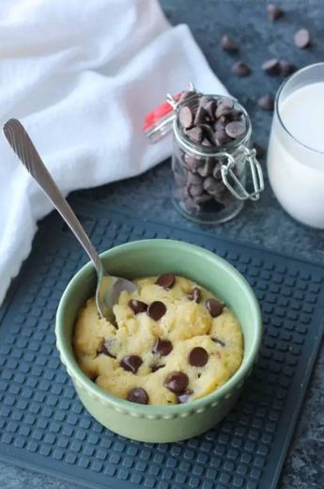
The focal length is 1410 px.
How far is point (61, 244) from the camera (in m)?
0.799
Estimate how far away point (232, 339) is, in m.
0.710
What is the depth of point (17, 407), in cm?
73.7
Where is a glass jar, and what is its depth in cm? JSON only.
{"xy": [209, 167], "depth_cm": 76.6}
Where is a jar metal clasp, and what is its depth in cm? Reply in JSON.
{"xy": [236, 181], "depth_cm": 77.0}
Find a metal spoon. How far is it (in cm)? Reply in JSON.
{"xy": [67, 212], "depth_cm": 71.8}
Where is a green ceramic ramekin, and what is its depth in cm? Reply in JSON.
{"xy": [153, 266], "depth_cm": 73.9}
